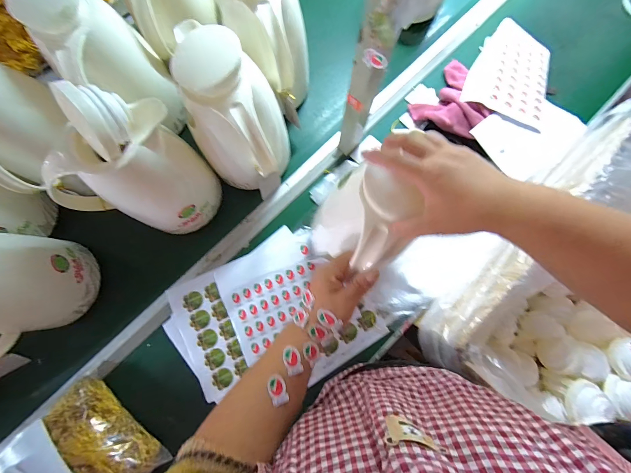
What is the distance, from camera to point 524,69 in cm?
62.1

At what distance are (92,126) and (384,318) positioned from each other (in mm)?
523

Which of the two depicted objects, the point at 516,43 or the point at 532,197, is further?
the point at 516,43

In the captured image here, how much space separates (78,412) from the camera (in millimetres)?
462

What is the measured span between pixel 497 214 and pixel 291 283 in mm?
380

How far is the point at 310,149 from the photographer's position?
62.4 centimetres

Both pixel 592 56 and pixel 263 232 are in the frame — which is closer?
pixel 263 232

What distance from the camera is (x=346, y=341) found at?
1.789 feet

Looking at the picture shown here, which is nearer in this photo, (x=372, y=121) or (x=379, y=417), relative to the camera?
(x=379, y=417)

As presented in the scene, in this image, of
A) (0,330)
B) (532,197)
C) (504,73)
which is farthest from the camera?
(504,73)

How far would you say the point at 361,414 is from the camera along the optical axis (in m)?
0.294

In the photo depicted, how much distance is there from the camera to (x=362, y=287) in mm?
332

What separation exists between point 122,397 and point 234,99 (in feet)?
1.800

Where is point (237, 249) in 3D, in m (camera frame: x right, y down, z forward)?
(-0.156, 0.026, 0.573)

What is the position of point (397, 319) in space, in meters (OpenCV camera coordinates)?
(0.156, 0.159, 0.550)

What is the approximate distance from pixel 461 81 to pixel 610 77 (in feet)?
1.350

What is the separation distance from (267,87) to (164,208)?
25.2 cm

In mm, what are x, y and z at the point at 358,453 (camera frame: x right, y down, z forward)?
(36, 181, 239)

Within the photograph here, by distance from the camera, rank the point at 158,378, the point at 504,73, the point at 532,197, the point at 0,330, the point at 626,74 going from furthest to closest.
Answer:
the point at 626,74
the point at 504,73
the point at 158,378
the point at 0,330
the point at 532,197

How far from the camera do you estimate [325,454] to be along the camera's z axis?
9.69 inches

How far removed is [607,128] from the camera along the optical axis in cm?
53.9

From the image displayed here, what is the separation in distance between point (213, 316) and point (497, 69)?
0.766 metres

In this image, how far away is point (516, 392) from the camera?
0.452 m
